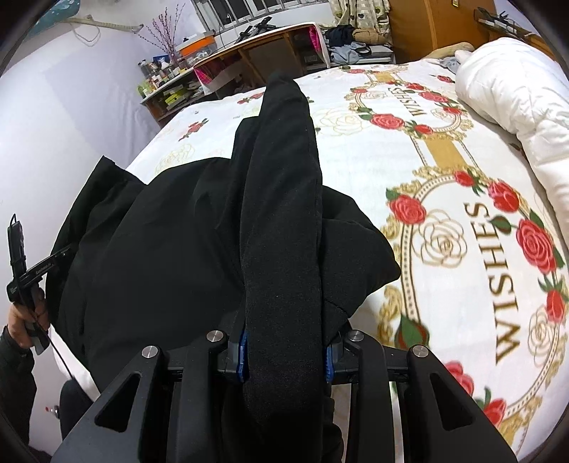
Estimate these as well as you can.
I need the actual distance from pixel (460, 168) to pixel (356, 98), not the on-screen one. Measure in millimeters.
Roughly 436 millimetres in a straight line.
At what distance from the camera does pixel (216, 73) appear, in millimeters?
1142 millimetres.
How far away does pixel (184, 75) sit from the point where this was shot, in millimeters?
Depth: 1225 millimetres.
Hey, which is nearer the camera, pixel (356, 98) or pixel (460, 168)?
pixel (460, 168)
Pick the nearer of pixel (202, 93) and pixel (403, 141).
Pixel (403, 141), I think.
